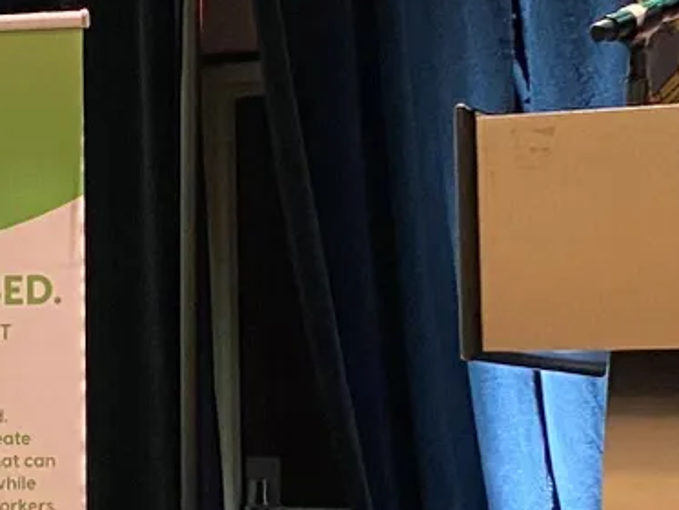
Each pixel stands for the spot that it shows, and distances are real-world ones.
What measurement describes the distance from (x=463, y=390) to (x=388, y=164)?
423mm

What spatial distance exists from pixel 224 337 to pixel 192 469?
0.81 m

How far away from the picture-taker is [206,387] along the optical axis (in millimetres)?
3198

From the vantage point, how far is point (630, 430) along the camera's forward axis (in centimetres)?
161

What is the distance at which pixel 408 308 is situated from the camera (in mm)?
3121

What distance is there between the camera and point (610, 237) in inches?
60.1

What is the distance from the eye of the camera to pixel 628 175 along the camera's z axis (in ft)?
4.98

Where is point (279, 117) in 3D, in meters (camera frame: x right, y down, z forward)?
(-0.10, -0.23, 3.18)

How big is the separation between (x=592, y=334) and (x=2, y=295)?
86 cm

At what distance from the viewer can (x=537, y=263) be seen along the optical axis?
156 cm

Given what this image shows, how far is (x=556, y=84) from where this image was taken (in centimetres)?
304

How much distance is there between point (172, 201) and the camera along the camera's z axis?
332 cm

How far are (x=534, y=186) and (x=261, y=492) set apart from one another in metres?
2.04

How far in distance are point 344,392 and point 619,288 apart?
5.21 feet

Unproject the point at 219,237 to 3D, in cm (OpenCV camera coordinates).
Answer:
(-23, -3, 360)

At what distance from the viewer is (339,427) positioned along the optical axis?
3.07m

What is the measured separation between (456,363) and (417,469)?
19 centimetres

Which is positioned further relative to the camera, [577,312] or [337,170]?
[337,170]

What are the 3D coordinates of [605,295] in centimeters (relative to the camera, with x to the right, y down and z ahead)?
(22, 3, 153)
